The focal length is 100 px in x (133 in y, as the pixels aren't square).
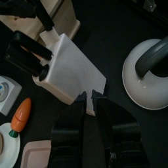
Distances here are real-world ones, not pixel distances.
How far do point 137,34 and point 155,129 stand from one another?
0.195 metres

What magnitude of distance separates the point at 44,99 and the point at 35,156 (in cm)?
11.7

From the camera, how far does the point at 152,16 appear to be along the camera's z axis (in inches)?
11.46

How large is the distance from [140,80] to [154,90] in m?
0.030

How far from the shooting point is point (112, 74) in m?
0.281

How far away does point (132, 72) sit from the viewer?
23.4 centimetres

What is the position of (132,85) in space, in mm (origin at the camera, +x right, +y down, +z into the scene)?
(112, 2, 238)

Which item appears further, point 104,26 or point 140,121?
point 104,26

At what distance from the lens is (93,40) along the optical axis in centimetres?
32.4

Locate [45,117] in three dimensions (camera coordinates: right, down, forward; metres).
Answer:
(-0.111, 0.071, 0.298)

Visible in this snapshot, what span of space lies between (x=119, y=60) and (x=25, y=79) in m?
0.313

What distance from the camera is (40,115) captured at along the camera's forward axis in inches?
11.94

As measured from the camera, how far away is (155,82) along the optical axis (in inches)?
8.27

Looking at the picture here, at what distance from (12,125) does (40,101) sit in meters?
0.085

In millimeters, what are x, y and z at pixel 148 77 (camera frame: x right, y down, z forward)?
(135, -11, 213)

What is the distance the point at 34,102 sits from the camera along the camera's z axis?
0.320 m

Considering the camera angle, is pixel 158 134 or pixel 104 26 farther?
pixel 104 26

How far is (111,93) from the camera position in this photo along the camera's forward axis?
0.268 meters

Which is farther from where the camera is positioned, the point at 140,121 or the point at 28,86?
the point at 28,86

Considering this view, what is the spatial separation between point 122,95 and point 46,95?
0.723 feet

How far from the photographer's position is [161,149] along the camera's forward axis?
0.701 feet
